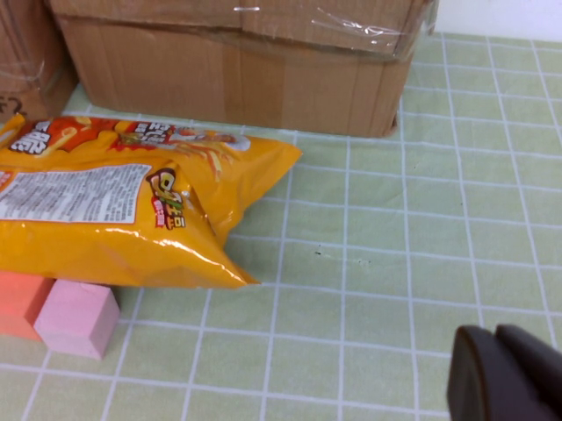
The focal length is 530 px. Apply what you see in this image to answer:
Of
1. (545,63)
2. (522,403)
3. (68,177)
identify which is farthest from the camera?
(545,63)

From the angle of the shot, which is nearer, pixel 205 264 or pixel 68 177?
pixel 205 264

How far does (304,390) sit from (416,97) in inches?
11.97

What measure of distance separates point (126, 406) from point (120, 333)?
49 mm

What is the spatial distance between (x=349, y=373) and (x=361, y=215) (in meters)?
0.130

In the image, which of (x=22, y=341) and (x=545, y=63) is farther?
(x=545, y=63)

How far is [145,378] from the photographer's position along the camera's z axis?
1.109 ft

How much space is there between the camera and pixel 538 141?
1.563ft

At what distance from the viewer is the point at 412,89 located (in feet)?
1.686

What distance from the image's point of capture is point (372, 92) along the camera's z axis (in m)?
0.426

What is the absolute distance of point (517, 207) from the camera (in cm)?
43.1

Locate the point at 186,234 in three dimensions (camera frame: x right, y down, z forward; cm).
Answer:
(-5.2, 0.7, 29.7)

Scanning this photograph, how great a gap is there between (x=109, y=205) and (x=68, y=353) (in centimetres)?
10.8

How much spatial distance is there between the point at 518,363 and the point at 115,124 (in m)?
0.341

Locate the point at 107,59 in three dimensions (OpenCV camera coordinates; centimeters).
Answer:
(-13.8, -13.2, 43.2)

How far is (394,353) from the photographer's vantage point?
1.158 ft

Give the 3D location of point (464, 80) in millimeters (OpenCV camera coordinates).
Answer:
(181, -139, 524)

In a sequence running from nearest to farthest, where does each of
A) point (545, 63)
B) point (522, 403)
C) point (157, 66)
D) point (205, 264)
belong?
point (522, 403)
point (205, 264)
point (157, 66)
point (545, 63)

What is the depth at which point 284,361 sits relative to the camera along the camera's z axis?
1.138 feet

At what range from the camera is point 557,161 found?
0.463 metres

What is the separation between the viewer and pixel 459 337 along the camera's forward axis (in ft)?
0.373

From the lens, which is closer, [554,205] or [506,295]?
[506,295]

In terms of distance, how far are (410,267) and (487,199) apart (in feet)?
0.324
